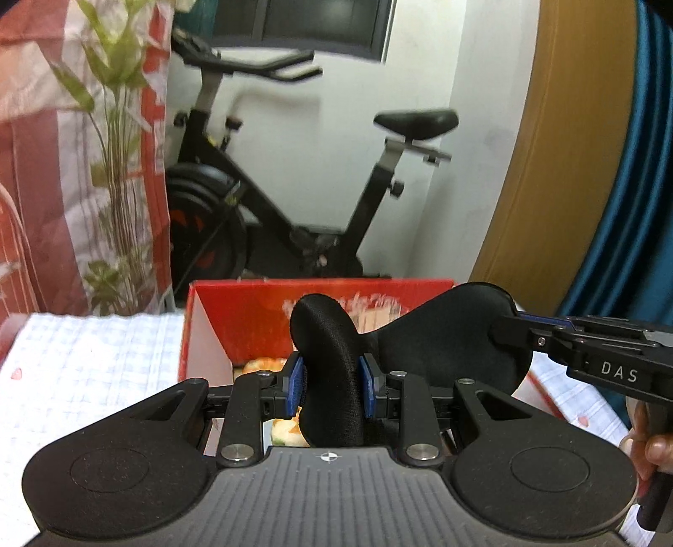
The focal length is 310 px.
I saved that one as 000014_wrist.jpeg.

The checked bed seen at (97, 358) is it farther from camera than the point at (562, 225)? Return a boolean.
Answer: false
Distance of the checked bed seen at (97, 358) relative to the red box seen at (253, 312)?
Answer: roughly 236 mm
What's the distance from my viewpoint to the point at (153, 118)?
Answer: roughly 619 mm
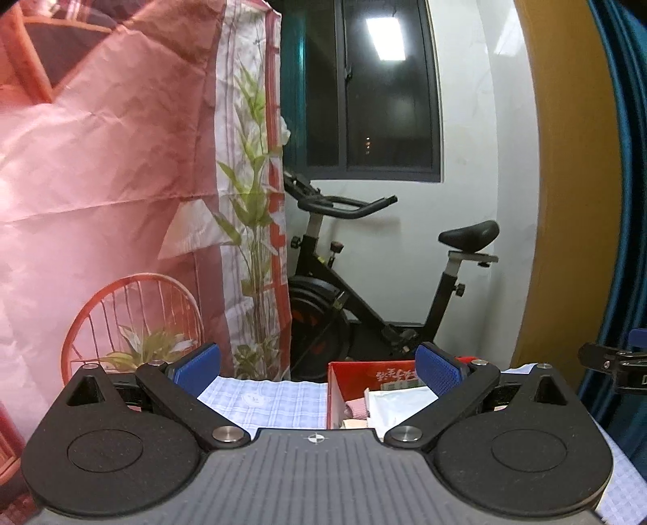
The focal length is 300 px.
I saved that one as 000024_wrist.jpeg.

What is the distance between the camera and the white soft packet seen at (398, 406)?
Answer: roughly 452 mm
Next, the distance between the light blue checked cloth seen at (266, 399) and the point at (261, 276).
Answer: roughly 465 mm
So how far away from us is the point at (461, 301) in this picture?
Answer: roughly 1364 mm
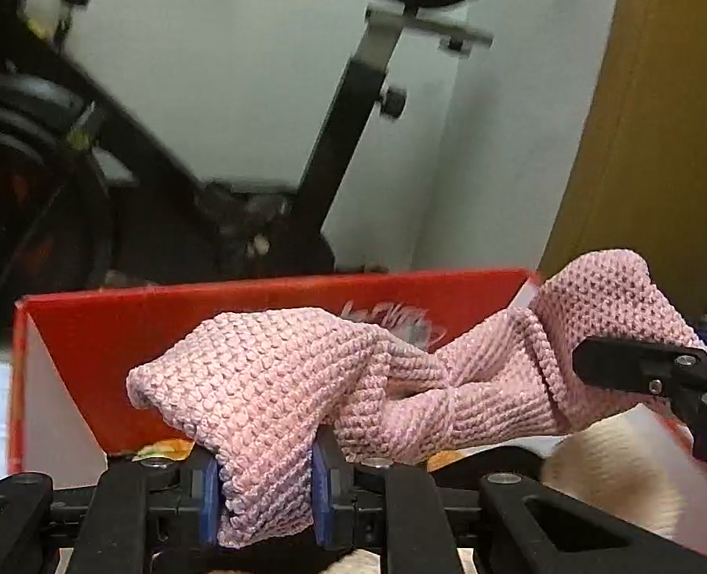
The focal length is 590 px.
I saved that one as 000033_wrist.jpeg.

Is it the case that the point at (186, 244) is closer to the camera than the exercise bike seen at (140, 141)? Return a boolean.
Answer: false
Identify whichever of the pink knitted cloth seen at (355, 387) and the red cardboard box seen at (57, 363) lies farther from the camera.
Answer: the red cardboard box
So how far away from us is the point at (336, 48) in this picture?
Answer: roughly 1106 mm
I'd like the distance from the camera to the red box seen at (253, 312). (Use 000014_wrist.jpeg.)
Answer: roughly 313 mm
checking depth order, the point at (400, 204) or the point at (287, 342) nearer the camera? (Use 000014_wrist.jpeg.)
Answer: the point at (287, 342)
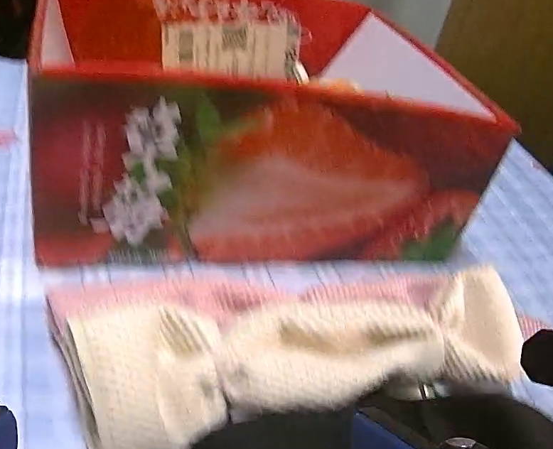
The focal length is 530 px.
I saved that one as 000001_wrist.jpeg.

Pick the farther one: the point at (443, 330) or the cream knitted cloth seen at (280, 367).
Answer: the point at (443, 330)
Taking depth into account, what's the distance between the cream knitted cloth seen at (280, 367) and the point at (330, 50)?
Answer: roughly 359 mm
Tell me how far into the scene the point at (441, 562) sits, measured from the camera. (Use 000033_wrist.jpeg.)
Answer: roughly 72 mm
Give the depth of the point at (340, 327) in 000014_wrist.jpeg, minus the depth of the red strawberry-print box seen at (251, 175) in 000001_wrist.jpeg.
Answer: -158 mm
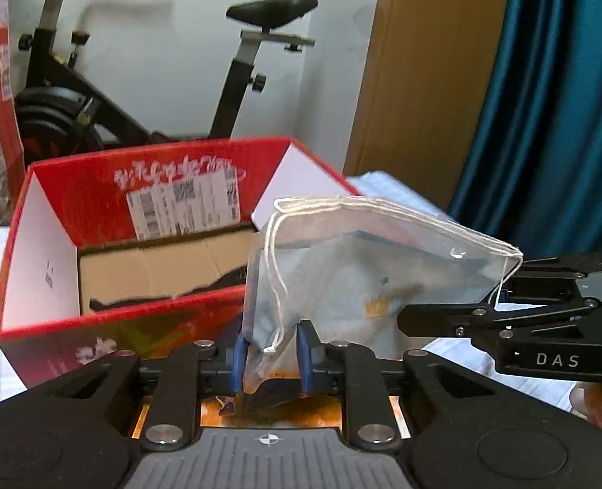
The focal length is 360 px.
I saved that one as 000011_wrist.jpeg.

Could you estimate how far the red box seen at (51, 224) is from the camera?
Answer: roughly 295 mm
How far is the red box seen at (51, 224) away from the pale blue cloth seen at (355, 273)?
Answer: roughly 306 mm
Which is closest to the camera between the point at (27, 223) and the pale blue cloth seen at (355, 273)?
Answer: the pale blue cloth seen at (355, 273)
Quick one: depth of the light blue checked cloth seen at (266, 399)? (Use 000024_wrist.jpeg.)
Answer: roughly 630 mm
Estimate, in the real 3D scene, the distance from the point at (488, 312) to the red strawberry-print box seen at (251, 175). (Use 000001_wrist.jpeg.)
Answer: roughly 163 mm
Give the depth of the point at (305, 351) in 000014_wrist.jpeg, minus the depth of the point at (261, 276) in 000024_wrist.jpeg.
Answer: -865 mm
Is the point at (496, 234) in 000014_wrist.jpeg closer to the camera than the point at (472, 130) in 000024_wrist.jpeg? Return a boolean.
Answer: true
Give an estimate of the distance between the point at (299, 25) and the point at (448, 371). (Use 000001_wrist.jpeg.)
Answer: roughly 335 mm
